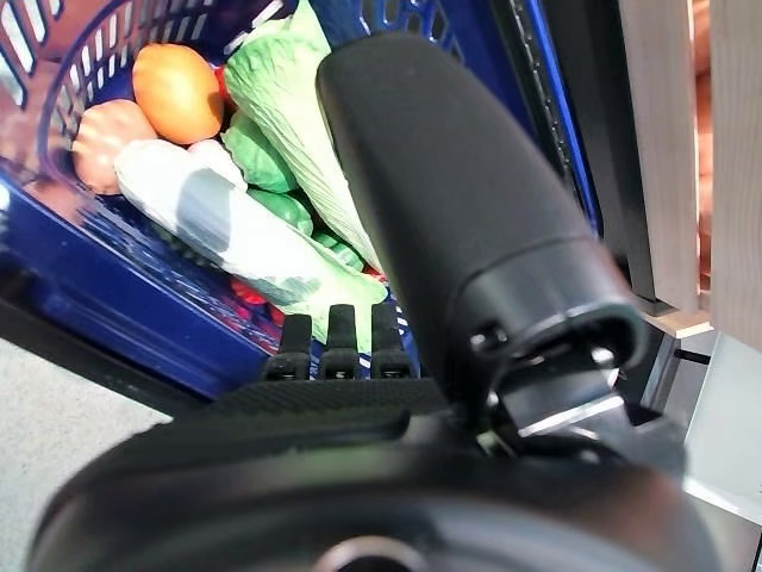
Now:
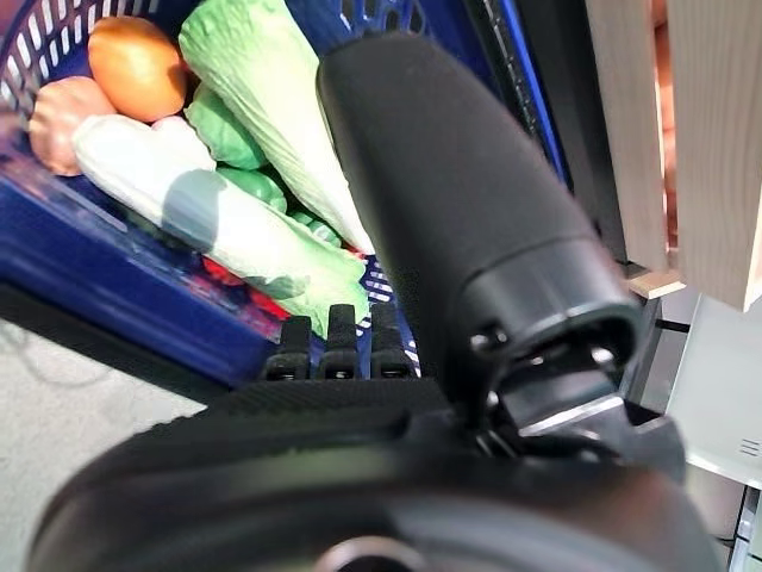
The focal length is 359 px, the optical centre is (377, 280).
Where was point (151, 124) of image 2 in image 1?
[188, 147]
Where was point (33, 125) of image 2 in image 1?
[77, 146]
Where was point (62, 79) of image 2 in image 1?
[106, 102]
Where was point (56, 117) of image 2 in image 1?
[99, 138]
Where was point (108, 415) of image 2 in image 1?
[127, 425]
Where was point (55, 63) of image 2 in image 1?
[100, 86]
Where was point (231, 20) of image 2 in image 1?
[276, 58]
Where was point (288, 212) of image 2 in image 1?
[314, 235]
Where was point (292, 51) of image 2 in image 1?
hidden
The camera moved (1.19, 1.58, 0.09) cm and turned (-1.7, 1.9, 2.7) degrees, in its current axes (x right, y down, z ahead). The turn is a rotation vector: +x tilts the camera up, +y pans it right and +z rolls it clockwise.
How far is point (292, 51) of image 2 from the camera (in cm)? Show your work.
Same point in image 1: hidden, so can't triangulate
Estimated depth ≈ 26.1 cm
